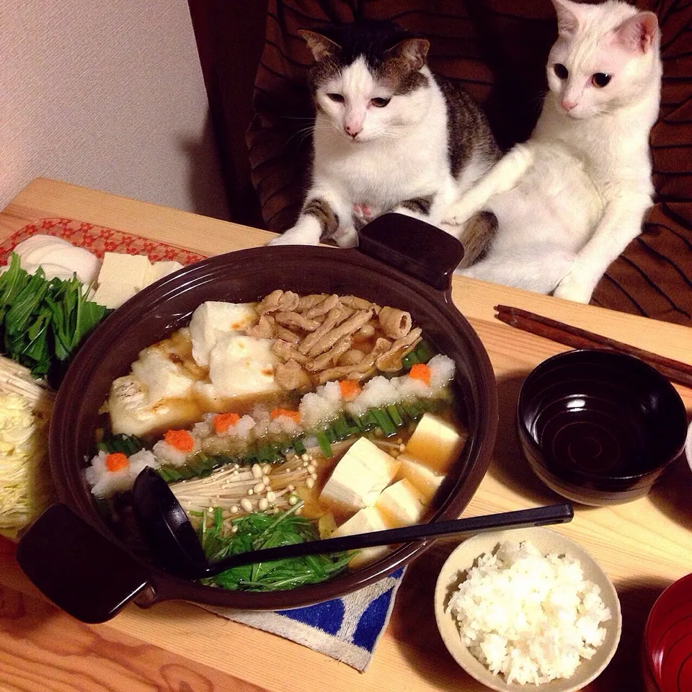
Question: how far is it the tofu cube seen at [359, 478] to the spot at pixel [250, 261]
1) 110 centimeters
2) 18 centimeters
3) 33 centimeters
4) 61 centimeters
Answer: 2)

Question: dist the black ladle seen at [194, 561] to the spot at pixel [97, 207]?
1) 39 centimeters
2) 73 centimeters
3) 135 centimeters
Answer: 1)

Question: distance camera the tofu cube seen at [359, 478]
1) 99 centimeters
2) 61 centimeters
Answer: 2)

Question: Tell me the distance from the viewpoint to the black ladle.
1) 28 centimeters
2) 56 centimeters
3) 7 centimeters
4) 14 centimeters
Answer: 2)

